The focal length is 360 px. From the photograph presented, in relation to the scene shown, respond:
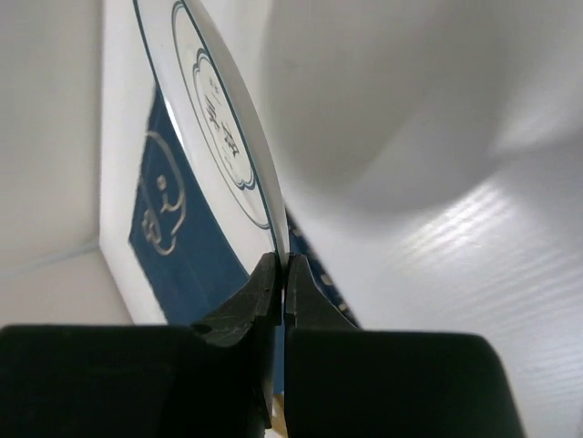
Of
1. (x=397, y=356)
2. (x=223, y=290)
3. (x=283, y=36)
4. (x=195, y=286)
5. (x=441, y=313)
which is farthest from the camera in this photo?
(x=195, y=286)

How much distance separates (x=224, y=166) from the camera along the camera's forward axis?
0.637 ft

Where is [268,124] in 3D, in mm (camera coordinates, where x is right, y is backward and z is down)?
(-25, -288, -74)

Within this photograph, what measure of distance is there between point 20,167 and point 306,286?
0.747 m

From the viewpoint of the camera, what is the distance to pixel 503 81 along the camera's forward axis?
0.515 feet

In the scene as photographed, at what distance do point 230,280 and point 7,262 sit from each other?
0.745 metres

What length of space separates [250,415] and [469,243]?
0.158 metres

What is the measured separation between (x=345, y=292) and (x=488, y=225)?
12.2 centimetres

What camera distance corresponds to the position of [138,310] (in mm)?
828

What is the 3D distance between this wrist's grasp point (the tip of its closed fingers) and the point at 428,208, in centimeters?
9.6

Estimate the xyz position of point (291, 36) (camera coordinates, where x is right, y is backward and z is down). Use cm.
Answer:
(-0.5, -24.5, -12.4)

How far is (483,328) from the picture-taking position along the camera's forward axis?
19.4 centimetres

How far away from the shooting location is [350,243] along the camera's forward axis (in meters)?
0.253

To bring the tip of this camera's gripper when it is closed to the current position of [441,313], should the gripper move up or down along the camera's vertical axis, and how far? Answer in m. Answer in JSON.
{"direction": "down", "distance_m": 0.039}

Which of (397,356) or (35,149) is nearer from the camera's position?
(397,356)

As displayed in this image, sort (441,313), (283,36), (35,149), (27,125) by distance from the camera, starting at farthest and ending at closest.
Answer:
1. (35,149)
2. (27,125)
3. (283,36)
4. (441,313)

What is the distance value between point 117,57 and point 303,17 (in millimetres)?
391

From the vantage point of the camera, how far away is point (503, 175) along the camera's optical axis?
16.7 centimetres

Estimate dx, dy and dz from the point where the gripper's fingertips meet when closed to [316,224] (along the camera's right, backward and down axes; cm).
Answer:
(1.9, -12.6, -1.2)

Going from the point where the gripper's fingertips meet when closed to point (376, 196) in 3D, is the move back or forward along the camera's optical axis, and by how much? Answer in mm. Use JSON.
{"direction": "forward", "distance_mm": 76}

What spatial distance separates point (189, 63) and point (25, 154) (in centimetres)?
63.4

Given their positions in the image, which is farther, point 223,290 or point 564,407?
point 223,290

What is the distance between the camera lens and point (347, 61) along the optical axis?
0.708ft

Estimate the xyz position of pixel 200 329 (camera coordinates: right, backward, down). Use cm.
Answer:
(-2.0, -7.2, 2.3)

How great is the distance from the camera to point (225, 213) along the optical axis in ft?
0.805

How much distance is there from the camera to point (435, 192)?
0.194 m

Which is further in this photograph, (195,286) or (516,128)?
(195,286)
